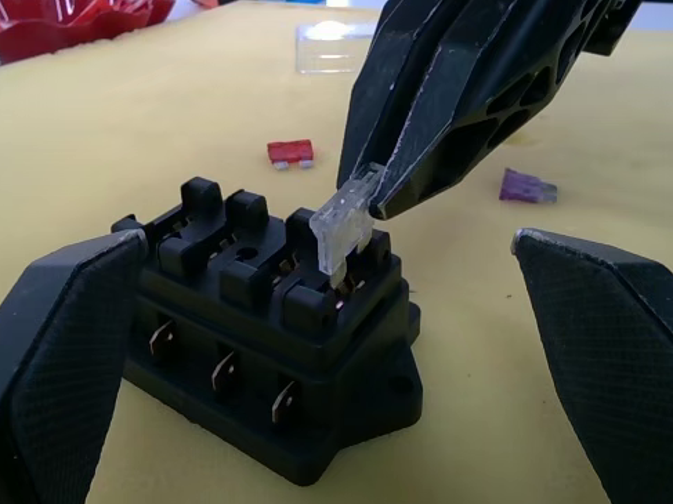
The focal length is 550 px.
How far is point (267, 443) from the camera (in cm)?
10.6
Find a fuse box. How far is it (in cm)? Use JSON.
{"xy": [271, 336], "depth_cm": 10.6}
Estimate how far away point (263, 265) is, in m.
0.111
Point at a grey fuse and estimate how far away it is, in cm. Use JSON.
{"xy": [343, 224], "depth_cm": 9.6}
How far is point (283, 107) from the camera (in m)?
0.292
